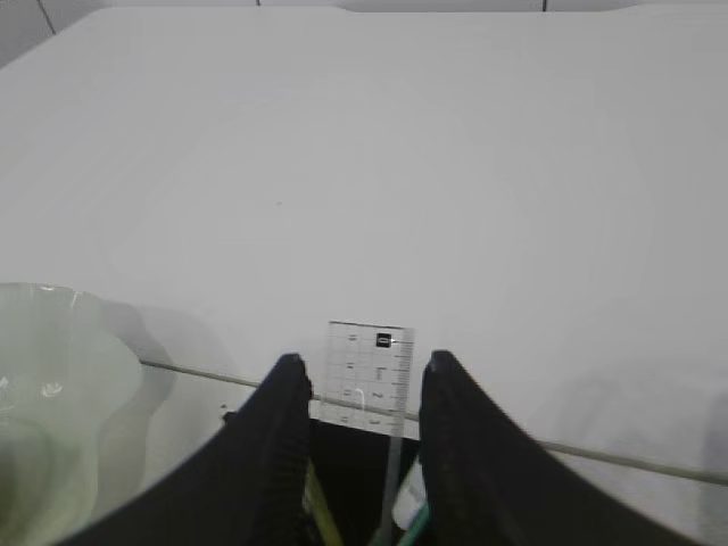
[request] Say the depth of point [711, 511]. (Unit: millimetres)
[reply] 258 millimetres
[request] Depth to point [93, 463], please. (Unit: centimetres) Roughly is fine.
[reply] 29 centimetres
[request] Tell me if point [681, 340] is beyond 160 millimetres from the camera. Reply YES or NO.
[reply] YES
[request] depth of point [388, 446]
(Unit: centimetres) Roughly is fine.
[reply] 19 centimetres
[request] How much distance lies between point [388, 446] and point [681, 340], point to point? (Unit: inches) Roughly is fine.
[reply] 9 inches
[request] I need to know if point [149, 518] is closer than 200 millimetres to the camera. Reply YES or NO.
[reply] YES
